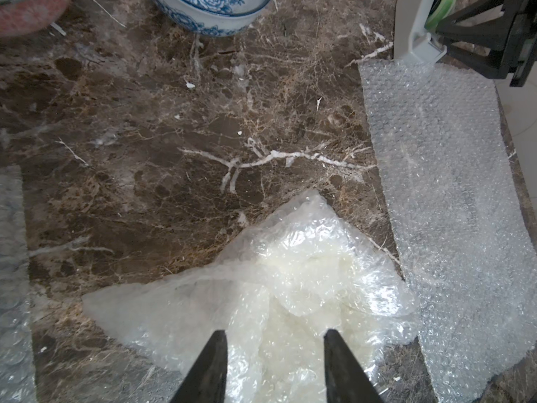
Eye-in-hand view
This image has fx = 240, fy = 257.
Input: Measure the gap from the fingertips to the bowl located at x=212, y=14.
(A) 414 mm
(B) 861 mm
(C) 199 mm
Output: C
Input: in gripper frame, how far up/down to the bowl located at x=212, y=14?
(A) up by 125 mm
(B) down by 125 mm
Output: A
